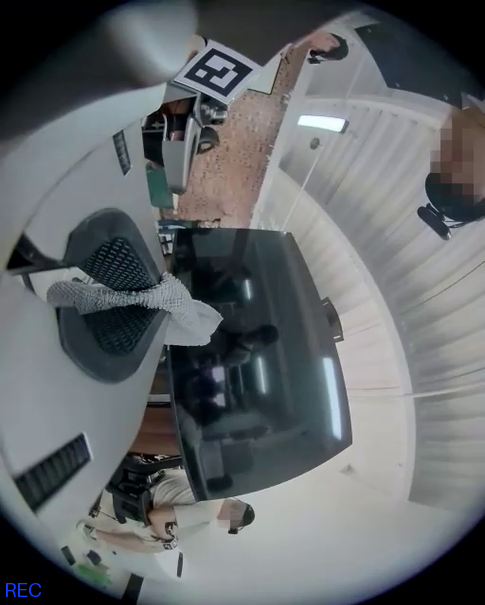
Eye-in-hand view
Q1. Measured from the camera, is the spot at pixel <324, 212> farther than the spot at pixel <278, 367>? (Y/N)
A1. Y

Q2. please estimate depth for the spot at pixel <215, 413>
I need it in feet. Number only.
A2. 1.4

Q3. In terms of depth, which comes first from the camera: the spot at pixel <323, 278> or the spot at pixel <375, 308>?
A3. spot at pixel <375, 308>

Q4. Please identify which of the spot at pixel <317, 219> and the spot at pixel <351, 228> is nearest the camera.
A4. spot at pixel <351, 228>

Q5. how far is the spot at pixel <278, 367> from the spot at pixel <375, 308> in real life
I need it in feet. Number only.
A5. 5.4

